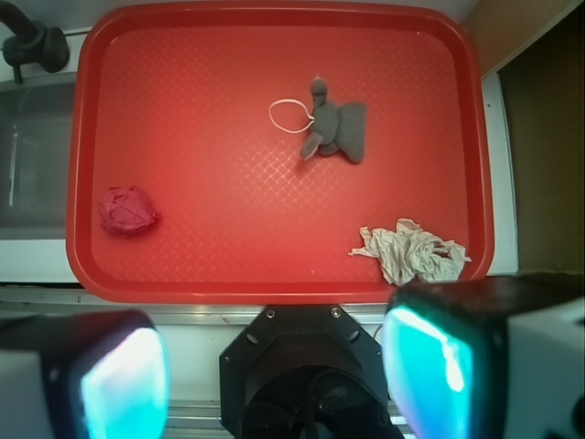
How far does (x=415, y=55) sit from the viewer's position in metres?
0.305

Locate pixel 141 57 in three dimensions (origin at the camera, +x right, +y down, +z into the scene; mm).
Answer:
(-142, -173, 301)

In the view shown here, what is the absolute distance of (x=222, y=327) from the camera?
0.932ft

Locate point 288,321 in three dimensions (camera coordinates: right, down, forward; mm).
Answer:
(9, 86, 265)

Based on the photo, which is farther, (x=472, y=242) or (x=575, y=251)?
(x=472, y=242)

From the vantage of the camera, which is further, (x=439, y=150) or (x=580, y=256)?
(x=439, y=150)

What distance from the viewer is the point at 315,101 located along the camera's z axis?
0.296 metres

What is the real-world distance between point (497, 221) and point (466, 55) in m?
0.174

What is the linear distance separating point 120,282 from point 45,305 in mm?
88

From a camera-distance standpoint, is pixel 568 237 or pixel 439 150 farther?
pixel 439 150

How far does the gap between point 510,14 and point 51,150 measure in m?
0.453

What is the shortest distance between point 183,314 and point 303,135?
0.682 ft

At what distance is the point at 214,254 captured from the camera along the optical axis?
287 mm

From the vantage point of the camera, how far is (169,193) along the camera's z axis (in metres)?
0.291

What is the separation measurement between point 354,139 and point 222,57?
159mm

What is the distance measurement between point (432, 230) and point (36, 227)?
397 millimetres

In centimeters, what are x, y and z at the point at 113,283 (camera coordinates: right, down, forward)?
(-15.5, 5.6, 27.7)

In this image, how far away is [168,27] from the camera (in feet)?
0.995

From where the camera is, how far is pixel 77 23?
0.985 ft

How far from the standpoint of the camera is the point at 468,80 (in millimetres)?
292

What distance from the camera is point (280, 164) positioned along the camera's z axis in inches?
11.60
